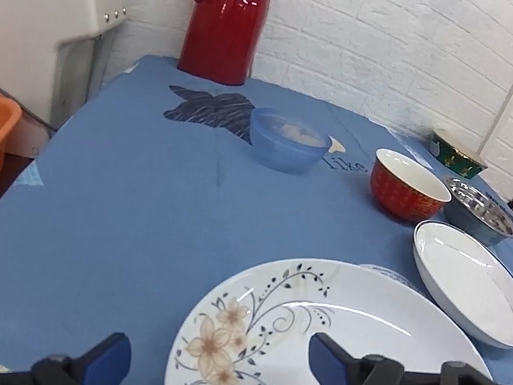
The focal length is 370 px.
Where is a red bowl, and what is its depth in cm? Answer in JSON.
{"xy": [406, 190], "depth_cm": 37.7}
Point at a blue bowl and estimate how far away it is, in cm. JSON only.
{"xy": [287, 145], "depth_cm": 38.4}
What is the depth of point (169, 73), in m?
0.61
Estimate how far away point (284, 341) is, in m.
0.19
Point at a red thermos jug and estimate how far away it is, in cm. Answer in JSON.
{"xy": [222, 34], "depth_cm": 59.0}
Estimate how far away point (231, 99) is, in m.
0.57
